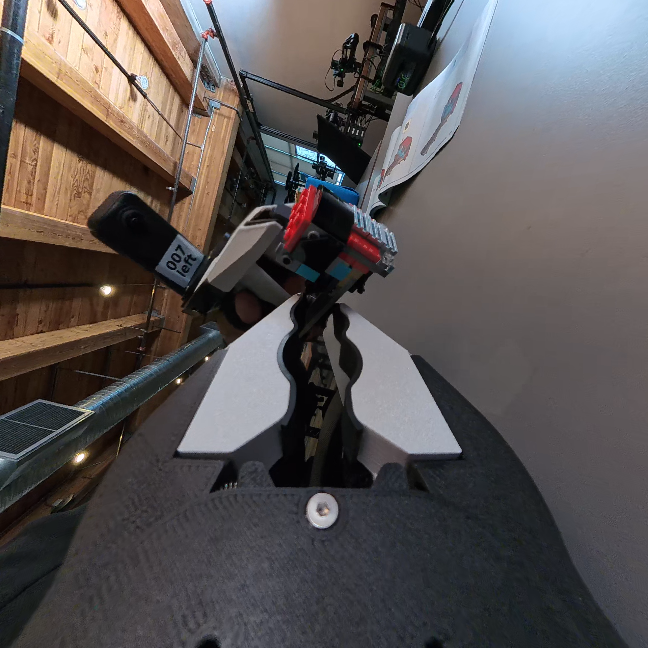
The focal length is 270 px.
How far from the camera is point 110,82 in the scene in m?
2.872

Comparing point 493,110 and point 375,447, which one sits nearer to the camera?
point 375,447

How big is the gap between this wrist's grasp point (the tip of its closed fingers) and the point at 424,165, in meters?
0.240

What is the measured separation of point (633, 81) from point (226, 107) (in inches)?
227.74

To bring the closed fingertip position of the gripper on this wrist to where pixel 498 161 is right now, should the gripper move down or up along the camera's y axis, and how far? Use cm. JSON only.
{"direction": "up", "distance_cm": 8.1}

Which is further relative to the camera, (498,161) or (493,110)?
(493,110)

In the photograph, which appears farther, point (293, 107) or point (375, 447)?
point (293, 107)

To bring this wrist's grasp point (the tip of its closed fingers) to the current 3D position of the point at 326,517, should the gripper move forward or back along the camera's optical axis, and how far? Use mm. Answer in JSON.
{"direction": "back", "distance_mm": 100}

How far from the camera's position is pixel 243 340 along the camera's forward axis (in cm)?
9.9

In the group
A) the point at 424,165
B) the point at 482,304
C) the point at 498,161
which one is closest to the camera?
the point at 482,304

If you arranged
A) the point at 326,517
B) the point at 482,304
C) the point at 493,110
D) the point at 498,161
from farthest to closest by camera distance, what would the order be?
1. the point at 493,110
2. the point at 498,161
3. the point at 482,304
4. the point at 326,517

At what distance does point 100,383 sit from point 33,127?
3.257 meters

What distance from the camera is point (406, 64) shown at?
42.7 cm

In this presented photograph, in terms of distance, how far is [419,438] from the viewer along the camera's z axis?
0.222 feet

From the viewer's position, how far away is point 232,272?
15.8 centimetres

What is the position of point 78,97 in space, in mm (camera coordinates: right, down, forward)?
(-2052, -1897, 2272)

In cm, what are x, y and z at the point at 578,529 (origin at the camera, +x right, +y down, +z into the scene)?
(6.8, 5.5, 7.2)

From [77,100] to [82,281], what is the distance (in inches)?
74.10

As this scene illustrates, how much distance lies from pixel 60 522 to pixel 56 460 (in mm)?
2992

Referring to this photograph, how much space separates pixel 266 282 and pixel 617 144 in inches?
6.50

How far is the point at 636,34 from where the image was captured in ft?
0.319

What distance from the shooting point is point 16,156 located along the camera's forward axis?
7.307ft

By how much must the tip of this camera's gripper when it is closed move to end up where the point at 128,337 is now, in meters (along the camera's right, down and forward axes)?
(-2.834, 0.208, 3.782)

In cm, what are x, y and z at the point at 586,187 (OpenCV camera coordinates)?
(9.6, -5.0, 9.9)

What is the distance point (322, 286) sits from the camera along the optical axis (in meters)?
0.125

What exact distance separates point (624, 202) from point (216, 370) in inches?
5.45

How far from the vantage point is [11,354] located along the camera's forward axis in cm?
237.6
